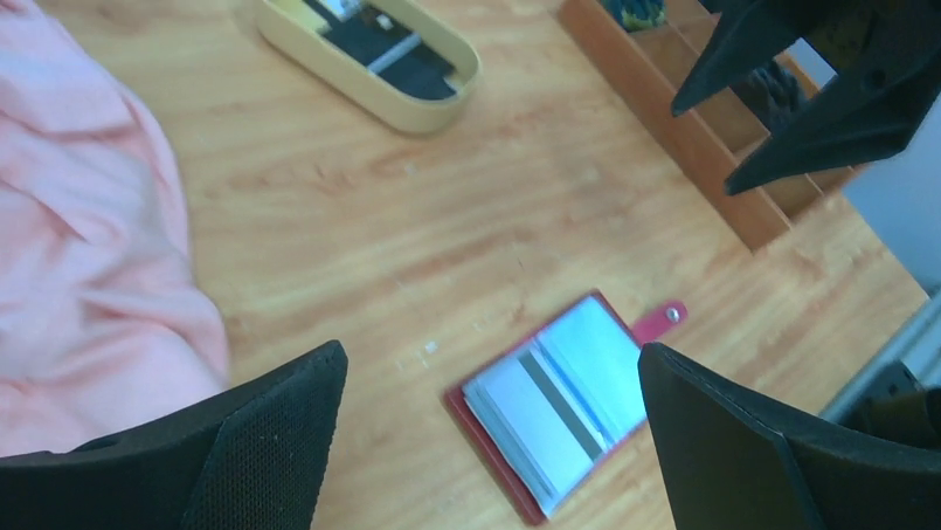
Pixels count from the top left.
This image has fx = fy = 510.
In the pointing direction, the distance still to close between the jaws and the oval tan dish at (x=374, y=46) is 349 millimeters.
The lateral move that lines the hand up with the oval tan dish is 109 millimeters left.
